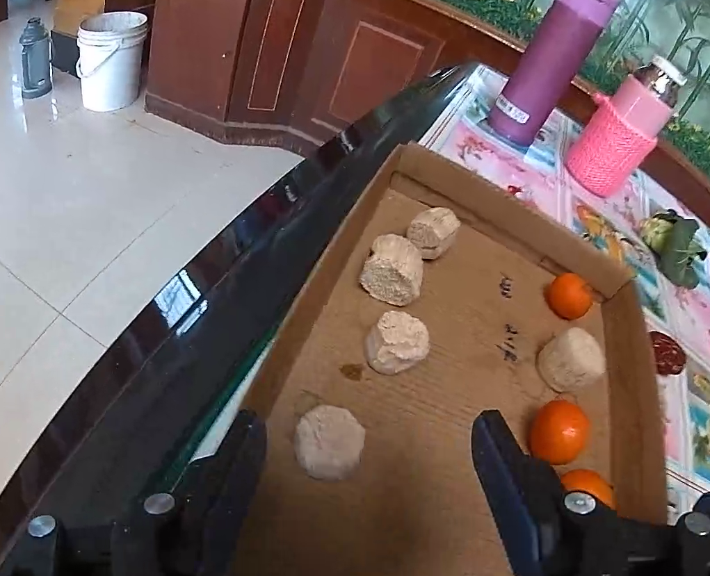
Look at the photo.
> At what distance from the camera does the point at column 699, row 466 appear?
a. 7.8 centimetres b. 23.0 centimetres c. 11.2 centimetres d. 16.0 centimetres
b. 23.0 centimetres
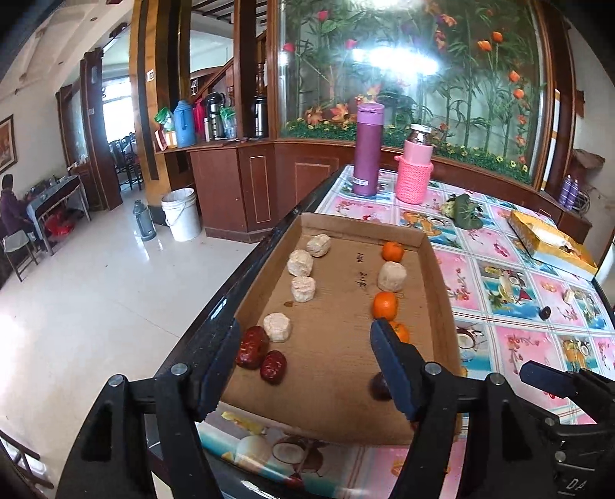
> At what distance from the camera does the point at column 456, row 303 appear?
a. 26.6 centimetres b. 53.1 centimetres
a. 26.6 centimetres
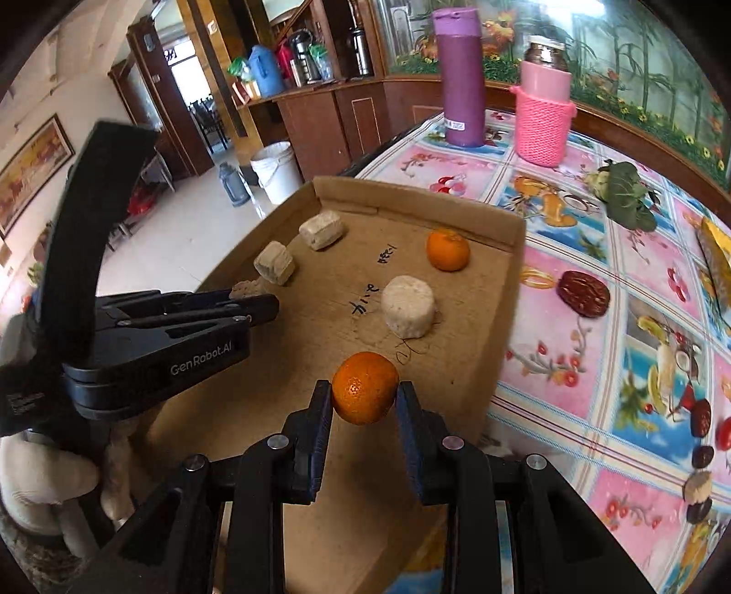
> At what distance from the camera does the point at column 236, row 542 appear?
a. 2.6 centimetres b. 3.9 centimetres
b. 3.9 centimetres
